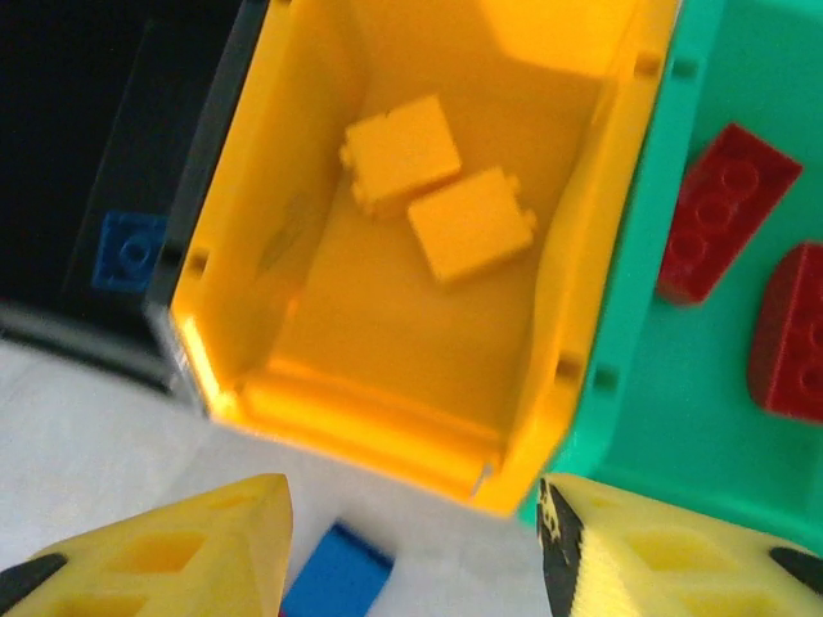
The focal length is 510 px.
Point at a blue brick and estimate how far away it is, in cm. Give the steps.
Position in the image: (133, 237)
Endpoints: (122, 291), (136, 213)
Span in the image = √((136 − 122)² + (291 − 213)²) = 79 px
True span ≈ 3.5 cm
Distance = focal length × true span / span in the image = 510 × 3.5 / 79 = 22.6 cm
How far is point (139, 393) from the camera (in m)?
0.239
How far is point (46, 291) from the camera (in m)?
0.234
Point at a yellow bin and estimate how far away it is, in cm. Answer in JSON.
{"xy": [327, 343], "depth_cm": 22.2}
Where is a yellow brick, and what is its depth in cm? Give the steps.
Position in the image: (399, 153)
Endpoints: (352, 178), (452, 140)
Span in the image = √((452 − 352)² + (178 − 140)²) = 107 px
True span ≈ 4.1 cm
Distance = focal length × true span / span in the image = 510 × 4.1 / 107 = 19.5 cm
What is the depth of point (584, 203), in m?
0.144
